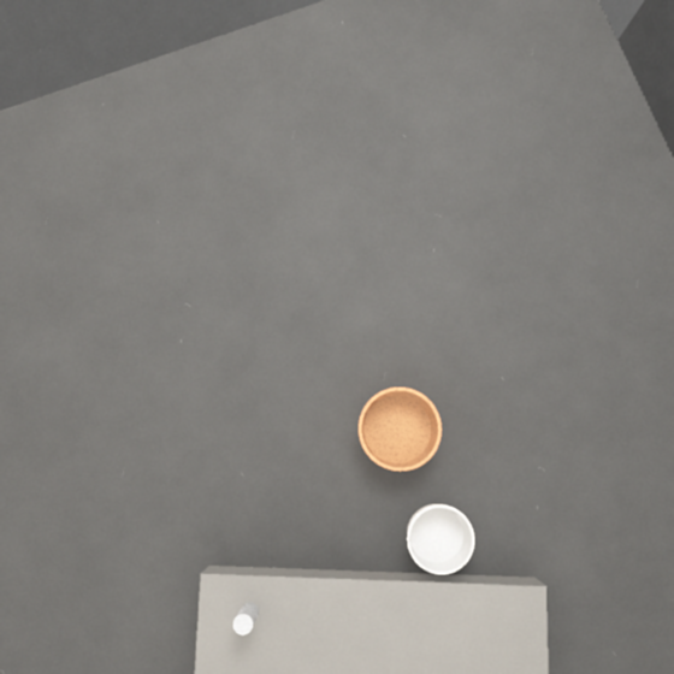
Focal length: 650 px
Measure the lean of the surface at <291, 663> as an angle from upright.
Approximately 90°.
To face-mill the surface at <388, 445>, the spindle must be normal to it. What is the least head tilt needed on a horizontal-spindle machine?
Approximately 90°.
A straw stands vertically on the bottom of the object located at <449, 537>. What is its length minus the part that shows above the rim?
Approximately 2.2 centimetres.
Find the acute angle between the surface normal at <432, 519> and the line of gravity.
Approximately 0°.
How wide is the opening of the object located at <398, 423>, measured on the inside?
Approximately 4.9 centimetres.
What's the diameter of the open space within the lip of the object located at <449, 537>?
Approximately 4.0 centimetres.
